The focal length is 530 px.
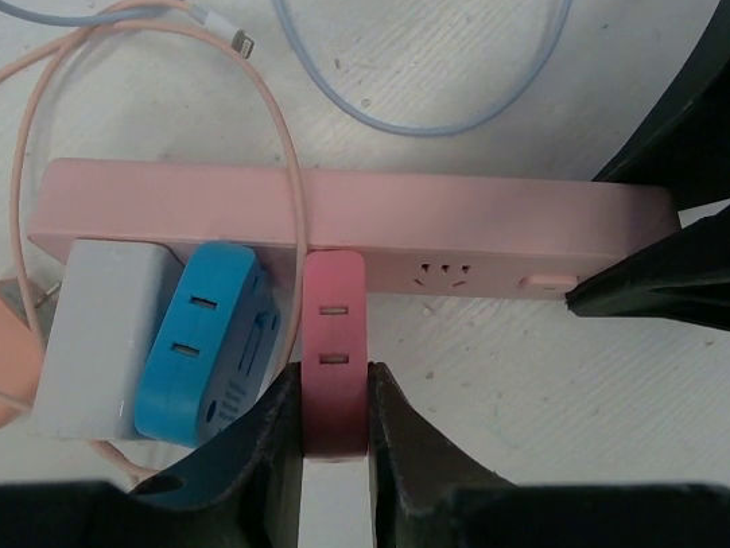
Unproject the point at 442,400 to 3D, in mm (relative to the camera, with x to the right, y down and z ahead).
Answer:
(34, 55, 227)

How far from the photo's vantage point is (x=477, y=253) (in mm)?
153

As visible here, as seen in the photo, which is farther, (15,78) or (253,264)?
(15,78)

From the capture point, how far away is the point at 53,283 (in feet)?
0.714

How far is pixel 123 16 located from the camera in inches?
8.03

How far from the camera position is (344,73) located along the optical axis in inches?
8.21

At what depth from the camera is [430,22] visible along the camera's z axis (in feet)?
0.677

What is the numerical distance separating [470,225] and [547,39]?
104 millimetres

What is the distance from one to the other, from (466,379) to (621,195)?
0.333 feet

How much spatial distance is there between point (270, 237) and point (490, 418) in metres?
0.135

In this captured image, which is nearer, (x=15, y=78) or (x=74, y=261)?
(x=74, y=261)

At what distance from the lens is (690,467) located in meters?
0.233

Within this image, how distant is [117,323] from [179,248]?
0.027 metres

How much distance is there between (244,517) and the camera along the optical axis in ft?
0.225

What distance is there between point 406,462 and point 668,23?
0.707 ft

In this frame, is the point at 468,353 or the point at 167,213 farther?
the point at 468,353

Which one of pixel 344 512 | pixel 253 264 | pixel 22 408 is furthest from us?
pixel 344 512

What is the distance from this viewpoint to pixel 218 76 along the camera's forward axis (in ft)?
0.682

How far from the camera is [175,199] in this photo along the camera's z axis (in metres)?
0.154

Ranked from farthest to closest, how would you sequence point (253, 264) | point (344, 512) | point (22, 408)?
point (344, 512), point (22, 408), point (253, 264)

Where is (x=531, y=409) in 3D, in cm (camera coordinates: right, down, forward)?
(7.3, 6.0, 22.8)

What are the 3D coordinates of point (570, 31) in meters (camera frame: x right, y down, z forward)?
(0.082, -0.096, 0.207)

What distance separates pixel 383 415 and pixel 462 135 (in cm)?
14.4
